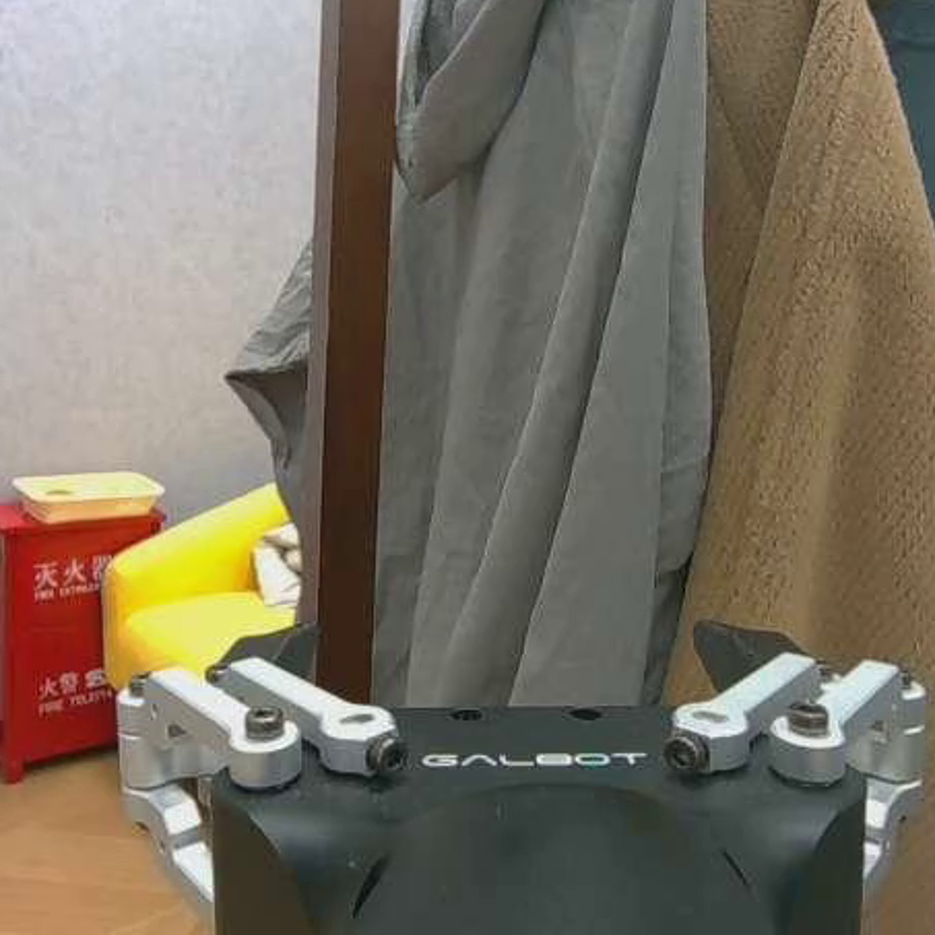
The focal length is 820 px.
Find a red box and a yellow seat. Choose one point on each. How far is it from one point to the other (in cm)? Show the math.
Red box: at (46, 692), depth: about 165.7 cm
Yellow seat: at (180, 589), depth: about 166.9 cm
Gap in the image plane: about 34.6 cm
Depth gap = 166.9 - 165.7 = 1.2 cm
Straight-line distance = sqrt(gap in the image plane^2 + depth gap^2) = sqrt(34.6^2 + 1.2^2) = 34.6 cm
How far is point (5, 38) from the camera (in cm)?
177.6
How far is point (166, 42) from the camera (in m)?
2.007
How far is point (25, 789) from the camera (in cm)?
158.9
